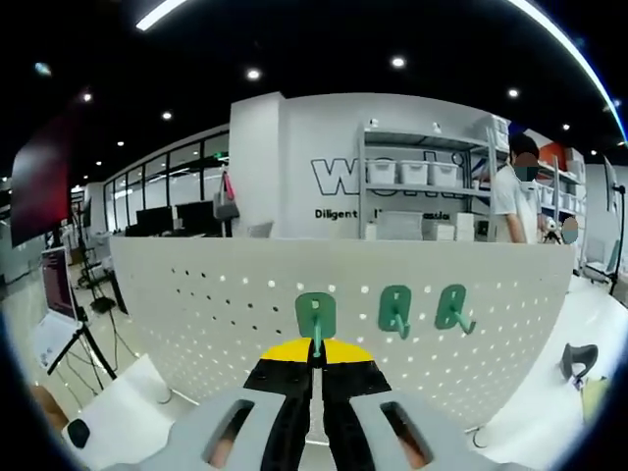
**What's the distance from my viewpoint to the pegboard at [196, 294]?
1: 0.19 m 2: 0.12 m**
1

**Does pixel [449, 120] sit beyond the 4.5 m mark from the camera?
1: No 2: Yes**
1

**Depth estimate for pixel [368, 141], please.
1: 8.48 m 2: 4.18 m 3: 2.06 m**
3

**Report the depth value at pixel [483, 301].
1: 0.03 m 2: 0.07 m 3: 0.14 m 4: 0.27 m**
3

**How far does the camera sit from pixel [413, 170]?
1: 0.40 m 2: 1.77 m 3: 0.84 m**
2

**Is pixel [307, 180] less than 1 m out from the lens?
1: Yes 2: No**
2

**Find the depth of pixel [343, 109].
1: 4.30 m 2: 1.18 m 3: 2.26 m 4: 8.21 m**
3

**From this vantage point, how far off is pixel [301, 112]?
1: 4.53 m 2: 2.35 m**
2

